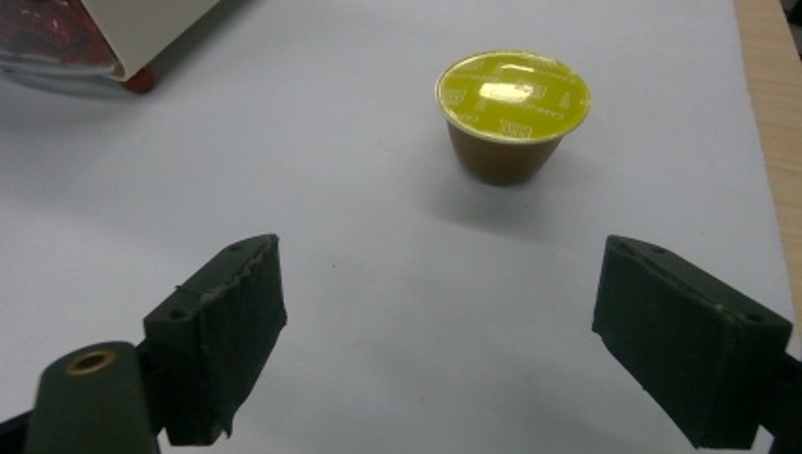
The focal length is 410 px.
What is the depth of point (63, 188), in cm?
17.8
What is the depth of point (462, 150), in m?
0.152
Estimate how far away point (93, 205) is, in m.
0.171
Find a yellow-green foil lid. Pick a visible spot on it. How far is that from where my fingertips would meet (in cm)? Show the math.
Where the fingertips would meet: pixel (432, 250), depth ≈ 11.2 cm
Yellow-green foil lid: pixel (513, 97), depth ≈ 14.0 cm
Ahead = object depth - fingertip depth = 14.0 - 11.2 = 2.8 cm
Right of the fingertips ≈ 3.0 cm
Down from the fingertips ≈ -5.1 cm
Total distance = sqrt(ahead^2 + right^2 + down^2) = sqrt(2.8^2 + 3.0^2 + (-5.1)^2) = 6.5 cm
